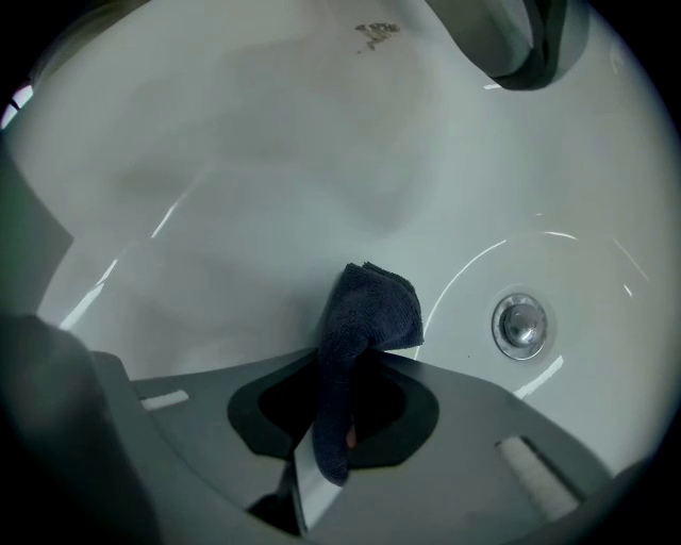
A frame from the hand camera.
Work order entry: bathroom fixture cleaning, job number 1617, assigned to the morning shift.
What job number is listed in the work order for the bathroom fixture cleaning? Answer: The job number listed is 1617.
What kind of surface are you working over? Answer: You are working over the smooth, glossy white inside of a basin, such as a sink or tub.
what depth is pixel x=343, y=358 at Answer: 3.3 inches
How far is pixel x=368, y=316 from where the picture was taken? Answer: 3.7 inches
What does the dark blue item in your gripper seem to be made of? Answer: It seems to be made of a soft, fuzzy fabric, like terry cloth or microfiber.
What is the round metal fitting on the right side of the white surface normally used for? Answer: Draining water
